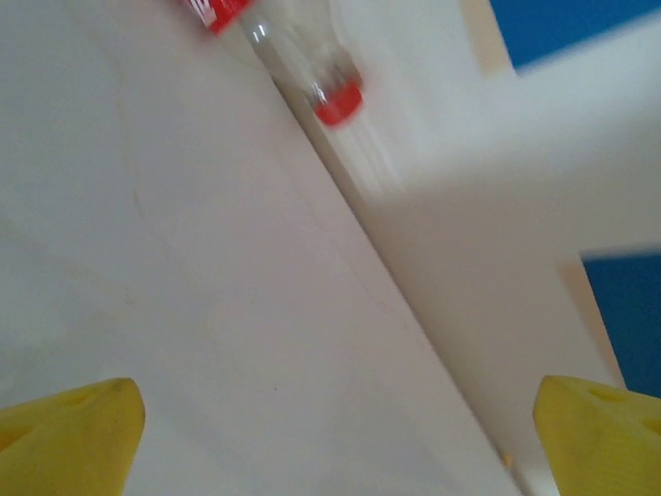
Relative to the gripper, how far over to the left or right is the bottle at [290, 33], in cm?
2.8 cm left
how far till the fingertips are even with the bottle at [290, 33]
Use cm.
20.6 cm
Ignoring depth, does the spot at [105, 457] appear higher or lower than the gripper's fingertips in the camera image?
lower
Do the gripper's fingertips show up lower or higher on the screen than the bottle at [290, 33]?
lower
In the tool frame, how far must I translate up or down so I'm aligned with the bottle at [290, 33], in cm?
8.3 cm up
